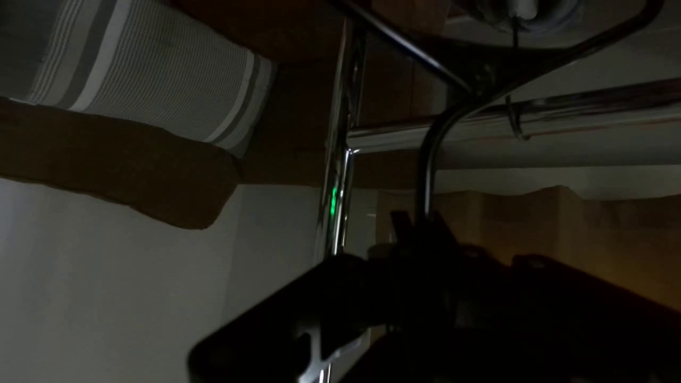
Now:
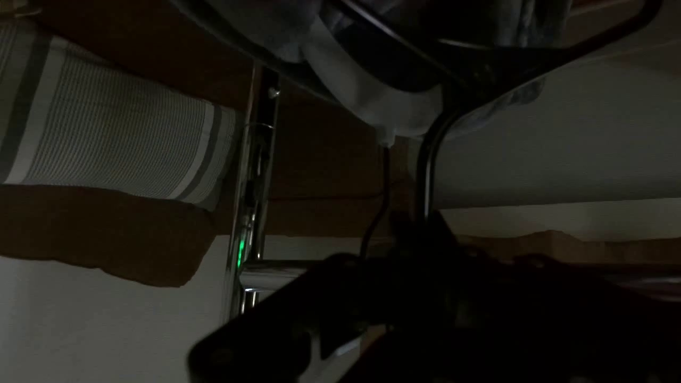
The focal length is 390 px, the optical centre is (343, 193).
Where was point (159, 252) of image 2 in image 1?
[189, 194]
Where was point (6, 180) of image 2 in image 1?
[71, 106]
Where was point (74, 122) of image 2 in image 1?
[137, 56]
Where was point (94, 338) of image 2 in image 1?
[117, 275]
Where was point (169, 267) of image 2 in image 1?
[196, 209]
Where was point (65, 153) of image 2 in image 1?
[127, 85]
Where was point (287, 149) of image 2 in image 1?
[321, 101]
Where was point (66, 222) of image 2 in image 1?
[110, 155]
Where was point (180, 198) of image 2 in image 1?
[214, 142]
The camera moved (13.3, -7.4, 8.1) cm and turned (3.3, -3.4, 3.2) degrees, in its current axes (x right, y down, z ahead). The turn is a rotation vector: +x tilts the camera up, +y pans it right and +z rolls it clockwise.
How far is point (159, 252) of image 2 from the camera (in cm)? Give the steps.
Same point in image 1: (189, 194)
Lens distortion: small
With the camera's turn undone = (189, 194) rotated by (-3.3, 3.4, -3.2) degrees = (216, 224)
Parallax in x = 216 − 159 = 57 px
Pixels from centre = 216 − 343 = -127 px
Depth = (focal length × move right − pixels from centre × move ahead) ÷ parallax = (390 × 13.3 − (-127) × 8.1) ÷ 57 = (5187 − (-1028.7)) ÷ 57 = 6215.7 ÷ 57 = 109.0 cm
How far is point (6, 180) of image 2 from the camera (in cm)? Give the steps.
Same point in image 1: (71, 106)
Lens distortion: small
With the camera's turn undone = (71, 106) rotated by (-3.3, 3.4, -3.2) degrees = (103, 146)
Parallax in x = 103 − 6 = 97 px
Pixels from centre = 103 − 343 = -240 px
Depth = (focal length × move right − pixels from centre × move ahead) ÷ parallax = (390 × 13.3 − (-240) × 8.1) ÷ 97 = (5187 − (-1944)) ÷ 97 = 7131 ÷ 97 = 73.5 cm
